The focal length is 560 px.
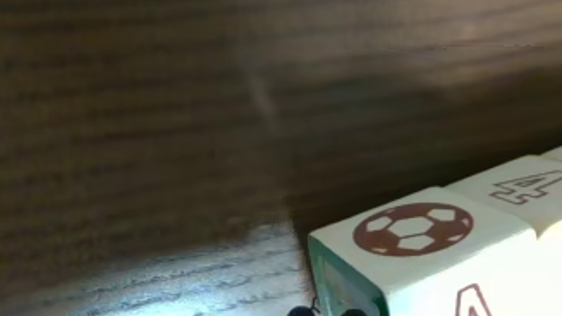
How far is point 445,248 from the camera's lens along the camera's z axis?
8.9 cm

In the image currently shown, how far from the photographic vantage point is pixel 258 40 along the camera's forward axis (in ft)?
0.343

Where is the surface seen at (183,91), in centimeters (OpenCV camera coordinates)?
(-1.7, -1.2, 10.2)

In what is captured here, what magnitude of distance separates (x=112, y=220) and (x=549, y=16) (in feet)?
0.352

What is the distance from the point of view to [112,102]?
98 millimetres

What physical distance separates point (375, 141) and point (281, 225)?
2.7 centimetres

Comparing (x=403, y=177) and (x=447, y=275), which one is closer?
(x=447, y=275)

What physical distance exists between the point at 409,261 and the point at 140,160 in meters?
0.050

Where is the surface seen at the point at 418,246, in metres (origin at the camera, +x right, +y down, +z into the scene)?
(0.023, 0.015, 0.092)

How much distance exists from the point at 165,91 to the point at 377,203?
2.03 inches

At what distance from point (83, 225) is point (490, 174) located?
8.1 cm

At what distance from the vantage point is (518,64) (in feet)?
0.417

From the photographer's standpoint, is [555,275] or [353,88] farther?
[353,88]

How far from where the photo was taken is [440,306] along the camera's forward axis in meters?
0.085

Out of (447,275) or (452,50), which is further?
(452,50)

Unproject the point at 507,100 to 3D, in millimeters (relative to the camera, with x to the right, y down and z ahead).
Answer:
(54, -14, 129)

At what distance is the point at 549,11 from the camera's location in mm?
127

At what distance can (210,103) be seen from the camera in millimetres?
104

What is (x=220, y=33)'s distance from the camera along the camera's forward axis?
0.334 feet

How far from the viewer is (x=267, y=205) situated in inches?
4.45

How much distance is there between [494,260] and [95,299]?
0.071 m
